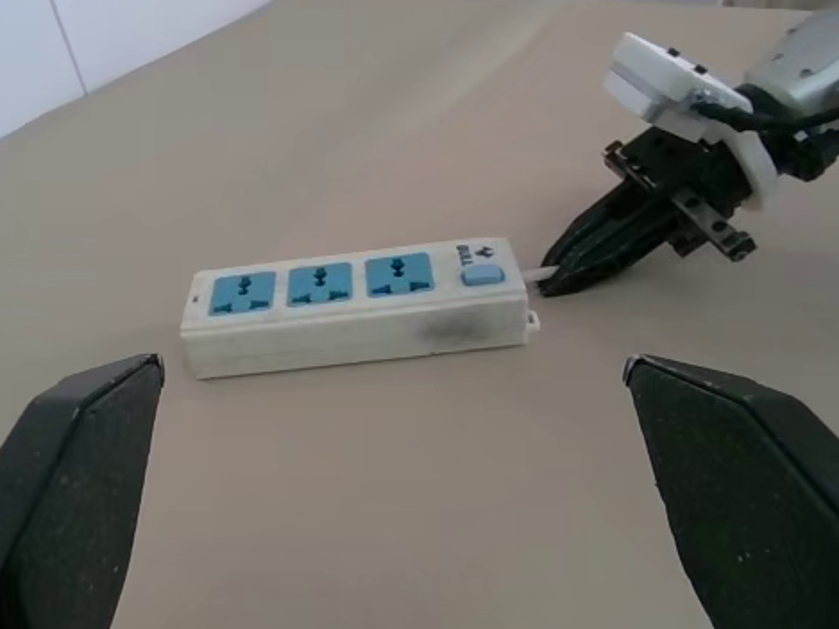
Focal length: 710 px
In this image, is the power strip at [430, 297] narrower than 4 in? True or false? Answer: true
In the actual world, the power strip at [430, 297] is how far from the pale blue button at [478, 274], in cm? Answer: 2.8 cm
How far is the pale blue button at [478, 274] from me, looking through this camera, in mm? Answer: 351 mm
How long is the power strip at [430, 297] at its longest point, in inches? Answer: 6.8 in
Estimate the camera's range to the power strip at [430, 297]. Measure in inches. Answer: 13.7 in
